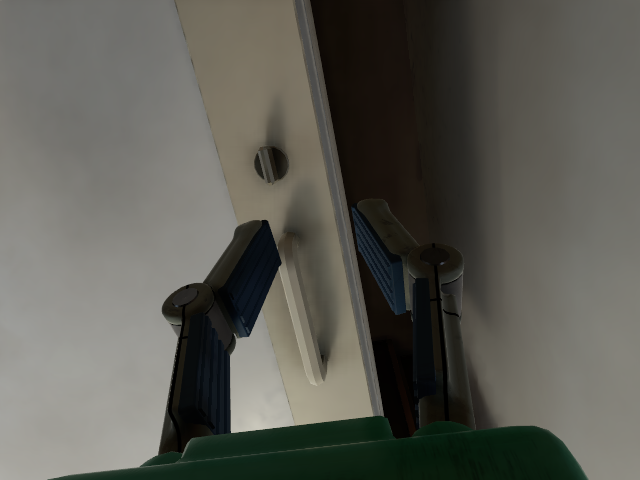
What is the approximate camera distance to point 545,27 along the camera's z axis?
0.29 meters

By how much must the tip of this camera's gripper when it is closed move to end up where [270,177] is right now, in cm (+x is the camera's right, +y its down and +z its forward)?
(-2.9, -4.2, 7.6)

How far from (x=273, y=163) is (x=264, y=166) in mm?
12

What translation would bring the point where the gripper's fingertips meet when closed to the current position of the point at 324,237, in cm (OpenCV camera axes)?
(0.5, -0.5, 10.6)

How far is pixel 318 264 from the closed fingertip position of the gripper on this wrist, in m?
0.11

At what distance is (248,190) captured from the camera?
22.6cm

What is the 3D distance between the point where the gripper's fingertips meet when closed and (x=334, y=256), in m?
0.11

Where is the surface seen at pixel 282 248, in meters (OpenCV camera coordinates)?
(-0.024, 0.006, 0.212)

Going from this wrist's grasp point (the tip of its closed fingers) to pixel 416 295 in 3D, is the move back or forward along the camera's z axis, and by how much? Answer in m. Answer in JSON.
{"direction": "back", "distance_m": 0.047}

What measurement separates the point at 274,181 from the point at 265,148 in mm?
21

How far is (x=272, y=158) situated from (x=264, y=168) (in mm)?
13

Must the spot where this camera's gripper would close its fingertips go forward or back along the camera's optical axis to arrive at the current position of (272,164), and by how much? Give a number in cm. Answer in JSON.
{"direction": "forward", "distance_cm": 8.0}

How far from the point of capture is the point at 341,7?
853 millimetres

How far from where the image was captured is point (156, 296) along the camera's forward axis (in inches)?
10.11

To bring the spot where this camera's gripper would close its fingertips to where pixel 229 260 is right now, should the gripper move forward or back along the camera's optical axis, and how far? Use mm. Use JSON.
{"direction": "back", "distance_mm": 18}

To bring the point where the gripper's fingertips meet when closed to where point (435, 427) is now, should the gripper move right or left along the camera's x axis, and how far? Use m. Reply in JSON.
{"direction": "right", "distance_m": 0.021}

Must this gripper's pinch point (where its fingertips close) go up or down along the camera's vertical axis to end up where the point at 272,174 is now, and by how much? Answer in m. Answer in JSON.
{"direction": "up", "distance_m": 0.044}

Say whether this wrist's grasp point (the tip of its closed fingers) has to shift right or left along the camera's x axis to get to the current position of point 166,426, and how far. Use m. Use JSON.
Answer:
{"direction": "left", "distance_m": 0.031}

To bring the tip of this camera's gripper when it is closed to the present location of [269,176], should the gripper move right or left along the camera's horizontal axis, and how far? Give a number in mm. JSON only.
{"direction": "left", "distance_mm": 29}

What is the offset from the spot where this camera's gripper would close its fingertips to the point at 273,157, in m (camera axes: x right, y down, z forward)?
(-0.029, -0.057, 0.087)
